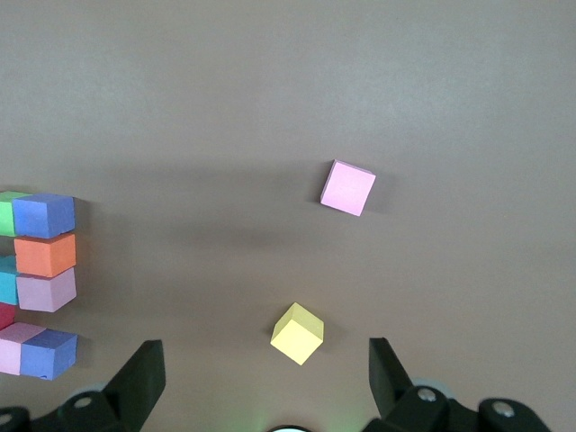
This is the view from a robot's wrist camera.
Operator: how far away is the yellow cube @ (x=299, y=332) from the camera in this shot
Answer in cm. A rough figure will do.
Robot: I'd estimate 55cm.
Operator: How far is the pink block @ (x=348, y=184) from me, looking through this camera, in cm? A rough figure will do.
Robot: Close to 49cm.
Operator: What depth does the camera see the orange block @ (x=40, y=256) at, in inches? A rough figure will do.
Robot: It's 22in away.
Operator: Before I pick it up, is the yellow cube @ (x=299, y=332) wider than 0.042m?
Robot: yes
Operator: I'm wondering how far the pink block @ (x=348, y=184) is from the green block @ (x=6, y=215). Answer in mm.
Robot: I get 540mm.
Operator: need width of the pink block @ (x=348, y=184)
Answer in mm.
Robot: Roughly 59mm.
